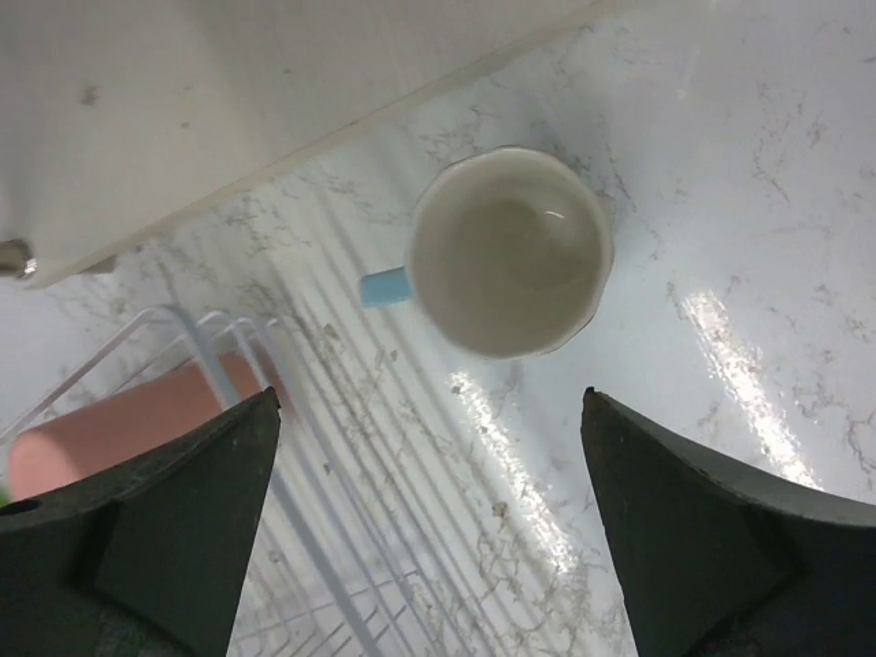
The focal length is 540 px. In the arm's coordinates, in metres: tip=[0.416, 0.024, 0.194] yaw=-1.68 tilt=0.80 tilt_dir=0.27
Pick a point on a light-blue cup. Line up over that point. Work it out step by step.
Light-blue cup: at (509, 256)
Going straight down, the gripper lands at: (493, 359)
Offset right in the image ≈ -0.018 m, after correcting for the viewing angle (in raw pixels, the point is right of the landing spot)
Offset up in the image ≈ 0.041 m
Image right, in the arm's axes = (cos(yaw), sin(yaw)) = (cos(-1.68), sin(-1.68)) = (-0.109, -0.994)
Image up, in the arm's axes = (-sin(yaw), cos(yaw)) = (0.994, -0.109)
Move = offset right * image right + offset up * image up = -0.018 * (-0.109, -0.994) + 0.041 * (0.994, -0.109) = (0.043, 0.013) m
Goal = tip + move = (0.416, 0.024) + (0.043, 0.013) = (0.459, 0.037) m
Length of the move = sqrt(0.043^2 + 0.013^2) = 0.045 m
Lined up already (within 0.02 m)? 0.045 >= 0.02, so no
